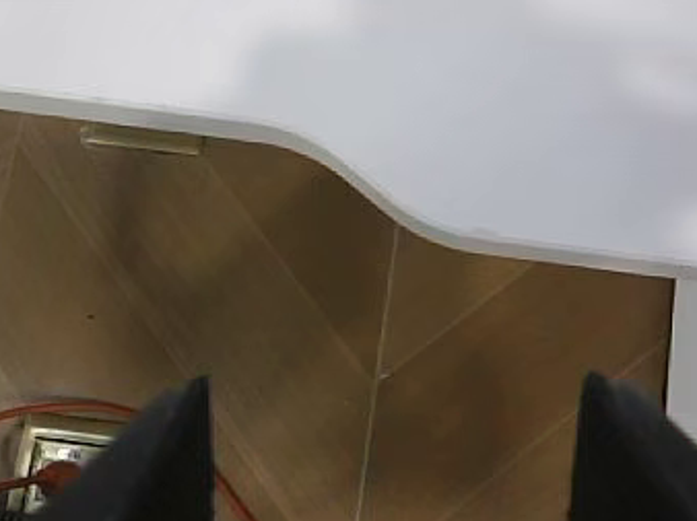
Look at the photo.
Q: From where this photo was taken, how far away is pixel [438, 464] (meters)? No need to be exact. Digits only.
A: 1.08
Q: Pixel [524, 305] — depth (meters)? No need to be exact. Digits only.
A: 1.10
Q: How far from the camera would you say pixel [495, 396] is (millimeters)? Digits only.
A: 1088
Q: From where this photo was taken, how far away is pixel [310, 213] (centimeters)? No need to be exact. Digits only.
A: 114
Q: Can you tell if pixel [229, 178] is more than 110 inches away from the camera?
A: no
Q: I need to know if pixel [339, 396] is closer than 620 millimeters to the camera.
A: no
